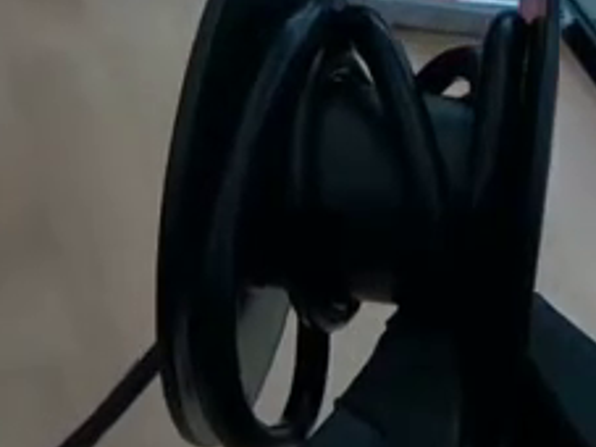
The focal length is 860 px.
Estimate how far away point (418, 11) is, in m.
0.514
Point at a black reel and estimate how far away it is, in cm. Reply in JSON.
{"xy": [358, 177], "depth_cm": 10.9}
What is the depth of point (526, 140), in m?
0.100
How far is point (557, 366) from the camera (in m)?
0.081
